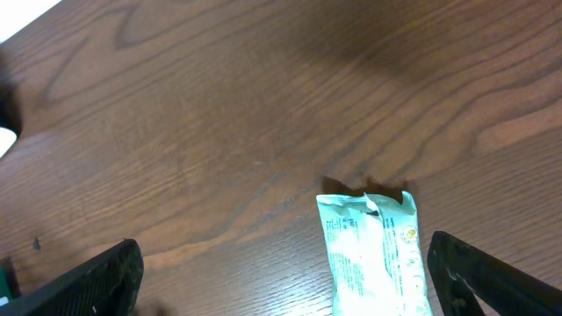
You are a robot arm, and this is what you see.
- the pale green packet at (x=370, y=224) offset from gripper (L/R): Right: 7.0cm.
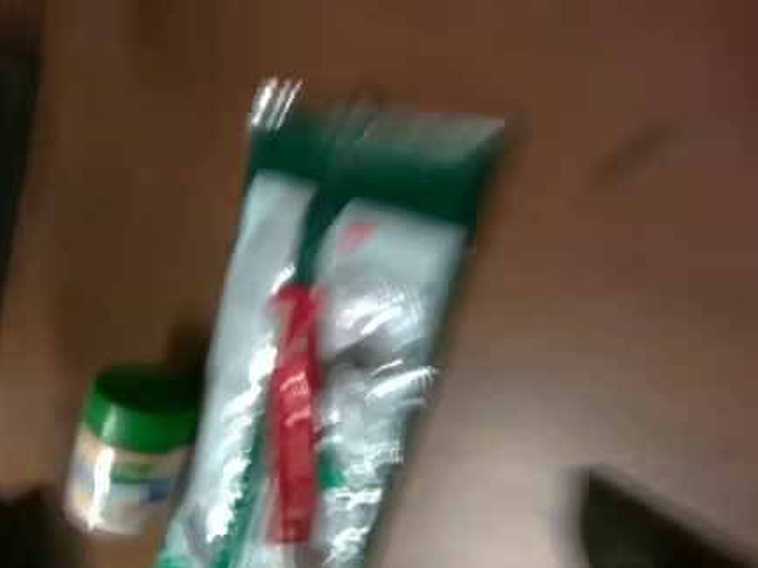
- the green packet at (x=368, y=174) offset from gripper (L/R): Right: 2.8cm.
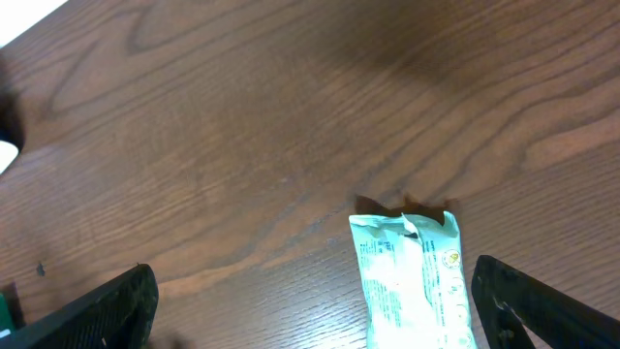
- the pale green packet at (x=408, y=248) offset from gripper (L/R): Right: 7.0cm.
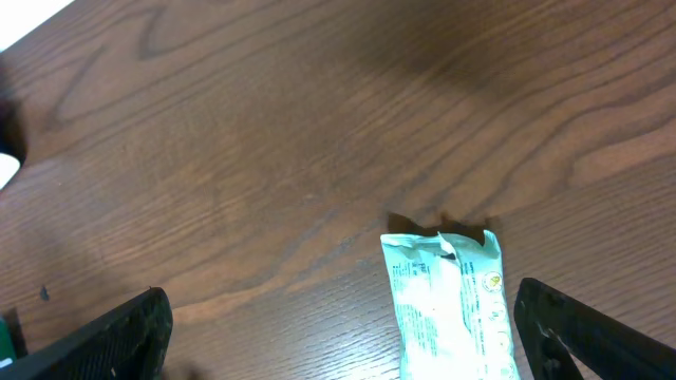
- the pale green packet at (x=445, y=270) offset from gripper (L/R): Right: 7.0cm.
